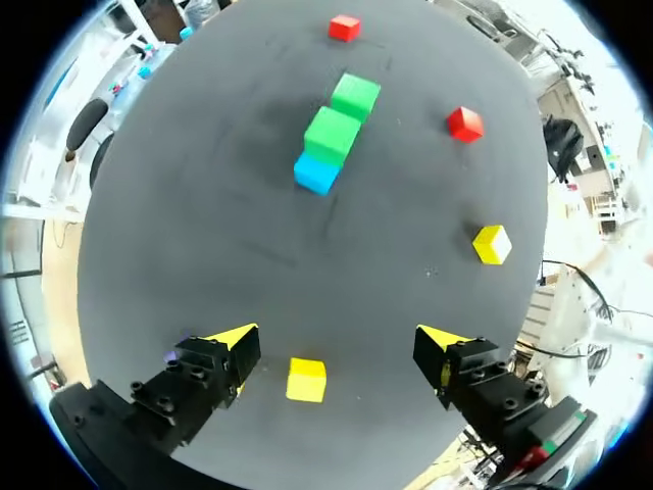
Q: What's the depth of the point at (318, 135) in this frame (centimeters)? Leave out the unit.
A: 12.3
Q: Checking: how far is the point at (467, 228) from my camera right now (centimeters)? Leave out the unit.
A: 20.2
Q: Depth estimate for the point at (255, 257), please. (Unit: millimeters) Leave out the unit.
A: 176
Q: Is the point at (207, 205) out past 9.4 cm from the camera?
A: Yes.
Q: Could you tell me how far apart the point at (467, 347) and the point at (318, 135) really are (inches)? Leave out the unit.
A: 5.5
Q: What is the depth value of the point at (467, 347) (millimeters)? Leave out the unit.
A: 66
